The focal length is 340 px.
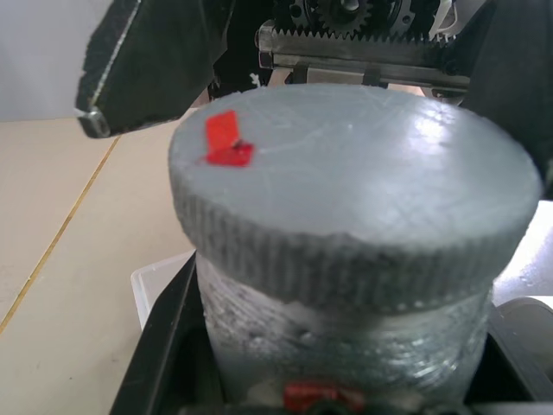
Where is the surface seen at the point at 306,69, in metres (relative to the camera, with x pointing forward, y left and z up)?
(0.101, -0.009, 0.042)

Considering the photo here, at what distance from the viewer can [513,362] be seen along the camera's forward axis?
58 millimetres

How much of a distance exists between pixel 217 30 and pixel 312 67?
3.0 centimetres

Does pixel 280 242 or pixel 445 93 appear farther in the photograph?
pixel 445 93

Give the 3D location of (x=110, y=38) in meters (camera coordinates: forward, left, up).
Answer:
(0.058, 0.029, 0.030)

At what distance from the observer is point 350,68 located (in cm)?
10.0

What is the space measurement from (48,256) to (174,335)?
0.319m

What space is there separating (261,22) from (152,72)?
4.7 centimetres

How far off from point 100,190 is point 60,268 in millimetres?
119

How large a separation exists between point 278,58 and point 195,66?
0.030 meters

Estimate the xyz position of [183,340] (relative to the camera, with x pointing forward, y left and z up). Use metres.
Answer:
(0.060, 0.017, -0.023)

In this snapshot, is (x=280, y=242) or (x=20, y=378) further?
(x=20, y=378)

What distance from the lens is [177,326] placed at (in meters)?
0.061

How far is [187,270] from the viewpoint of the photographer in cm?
7.4

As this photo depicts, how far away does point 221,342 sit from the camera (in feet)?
0.193

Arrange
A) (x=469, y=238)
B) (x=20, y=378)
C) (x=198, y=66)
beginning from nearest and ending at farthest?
1. (x=469, y=238)
2. (x=198, y=66)
3. (x=20, y=378)

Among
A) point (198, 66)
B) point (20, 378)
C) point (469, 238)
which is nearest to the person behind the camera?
point (469, 238)

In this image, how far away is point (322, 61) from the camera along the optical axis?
100 millimetres

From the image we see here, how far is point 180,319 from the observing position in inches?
2.47

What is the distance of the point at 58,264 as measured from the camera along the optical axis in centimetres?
30.4

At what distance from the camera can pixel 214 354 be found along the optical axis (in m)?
0.063

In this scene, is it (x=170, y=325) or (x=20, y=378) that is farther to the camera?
(x=20, y=378)
